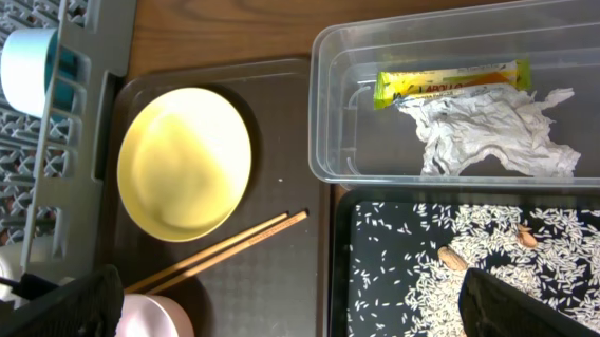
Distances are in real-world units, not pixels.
The spot at pixel <301, 330> and the spot at pixel <165, 154> are 263mm apart.
Of the spot at pixel <235, 247> and the spot at pixel <526, 110>, the more remote from the camera is the spot at pixel <235, 247>.
The distance between the lens and the spot at pixel <505, 36> is 307mm.
As the crow flies, the spot at pixel <235, 247> to the spot at pixel <256, 283> is 46mm.
